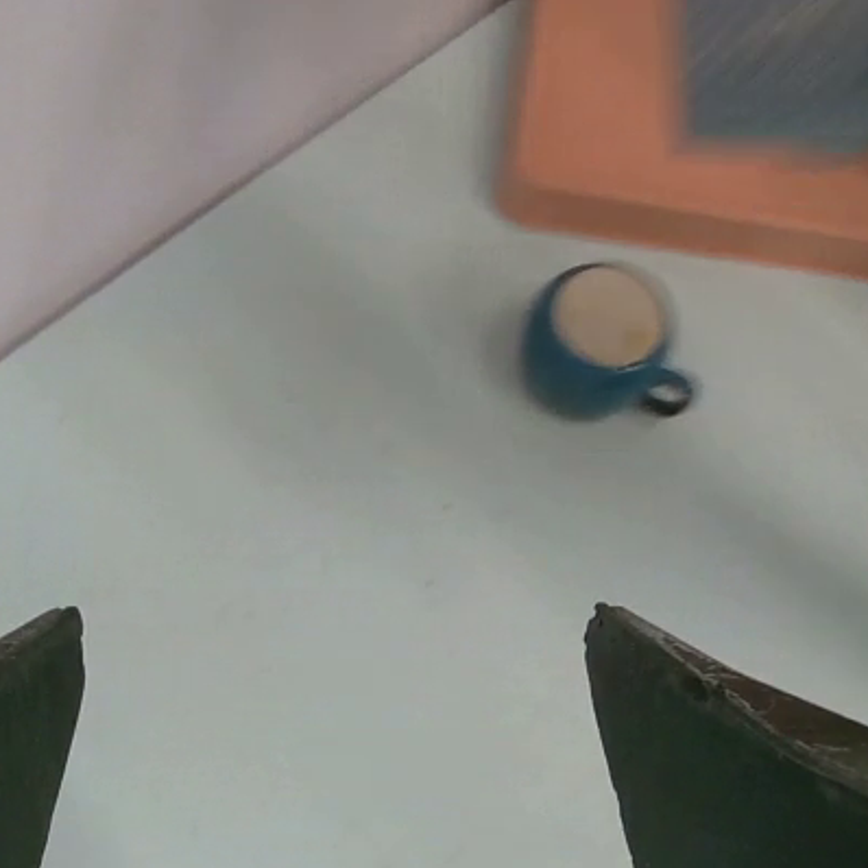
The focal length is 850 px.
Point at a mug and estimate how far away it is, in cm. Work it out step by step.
Location: (596, 339)
Endpoints: (605, 264), (609, 412)
Apparent size = √((609 − 605)² + (412 − 264)²) = 148 px
True size ≈ 8.4 cm
Depth = focal length × true size / apparent size = 850 × 8.4 / 148 = 48.2 cm
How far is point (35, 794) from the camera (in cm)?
12.5
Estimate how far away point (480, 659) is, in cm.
48.0
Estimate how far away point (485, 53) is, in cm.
59.5
